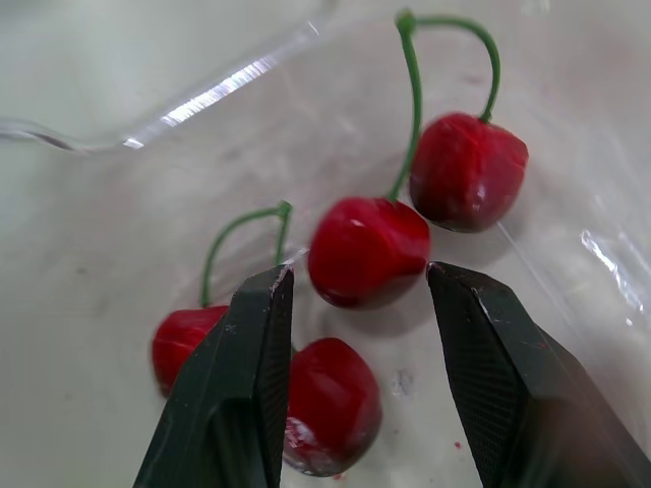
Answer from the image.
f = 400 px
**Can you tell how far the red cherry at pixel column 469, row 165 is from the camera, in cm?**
9.7

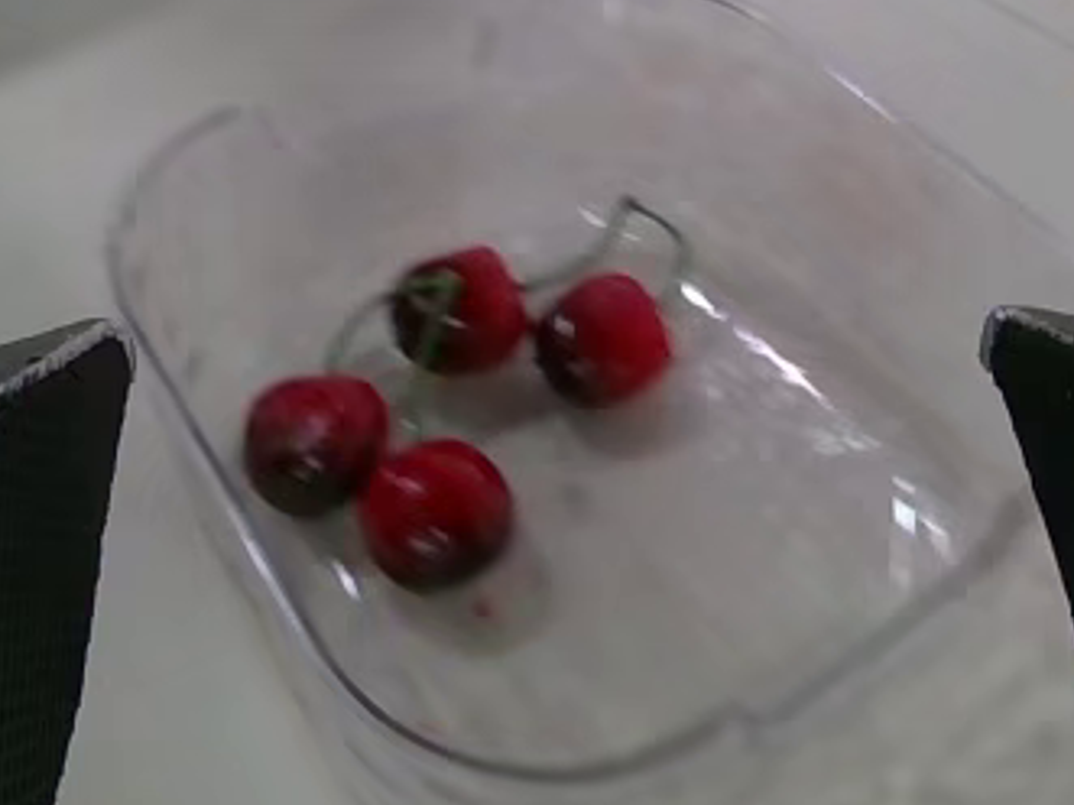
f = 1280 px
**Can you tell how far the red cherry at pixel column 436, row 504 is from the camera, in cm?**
24.7

